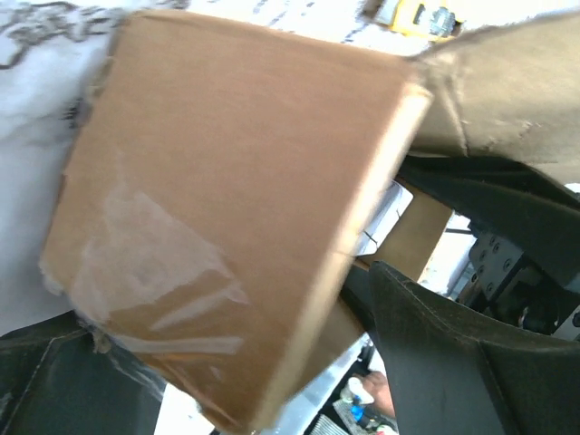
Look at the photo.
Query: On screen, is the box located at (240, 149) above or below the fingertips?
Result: Above.
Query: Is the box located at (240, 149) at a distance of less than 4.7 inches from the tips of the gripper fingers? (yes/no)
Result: Yes.
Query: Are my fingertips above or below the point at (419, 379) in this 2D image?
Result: Above.
